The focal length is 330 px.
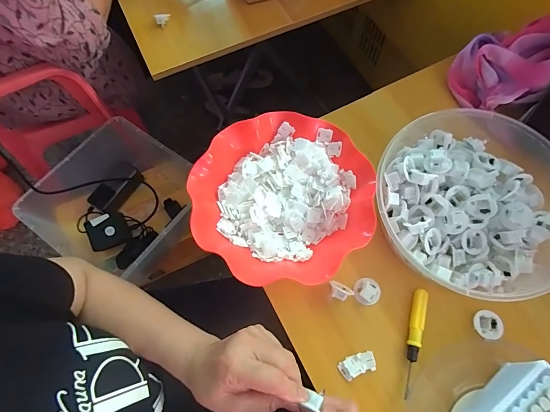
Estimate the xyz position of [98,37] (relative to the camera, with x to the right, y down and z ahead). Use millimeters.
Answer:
(-329, -316, 627)

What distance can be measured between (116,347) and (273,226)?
0.721ft

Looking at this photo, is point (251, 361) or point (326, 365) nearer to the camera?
point (251, 361)

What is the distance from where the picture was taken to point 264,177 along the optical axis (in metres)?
0.44

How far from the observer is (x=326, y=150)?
45.2 centimetres

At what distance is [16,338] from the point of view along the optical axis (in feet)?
0.79

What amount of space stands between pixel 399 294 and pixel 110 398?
0.33 m

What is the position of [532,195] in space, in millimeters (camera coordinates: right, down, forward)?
(329, -13, 421)

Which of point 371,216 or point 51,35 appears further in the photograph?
point 51,35

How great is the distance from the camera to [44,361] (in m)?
0.25

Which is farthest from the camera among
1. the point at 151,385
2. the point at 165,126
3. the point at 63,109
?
the point at 165,126

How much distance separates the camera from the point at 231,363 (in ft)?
0.96

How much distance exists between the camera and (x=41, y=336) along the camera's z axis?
0.26 m

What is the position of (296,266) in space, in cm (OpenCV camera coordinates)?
(2.6, 7.3, 40.7)

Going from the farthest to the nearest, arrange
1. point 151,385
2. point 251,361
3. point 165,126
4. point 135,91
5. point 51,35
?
1. point 165,126
2. point 135,91
3. point 51,35
4. point 151,385
5. point 251,361

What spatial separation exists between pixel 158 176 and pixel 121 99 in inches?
8.14

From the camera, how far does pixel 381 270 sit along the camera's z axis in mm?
428

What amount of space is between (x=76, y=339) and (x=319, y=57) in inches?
44.66

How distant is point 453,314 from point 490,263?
0.261 ft

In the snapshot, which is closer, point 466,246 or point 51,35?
point 466,246

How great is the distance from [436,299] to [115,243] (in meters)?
0.68

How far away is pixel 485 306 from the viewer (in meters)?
0.40

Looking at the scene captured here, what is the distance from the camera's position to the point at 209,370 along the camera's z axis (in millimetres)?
312
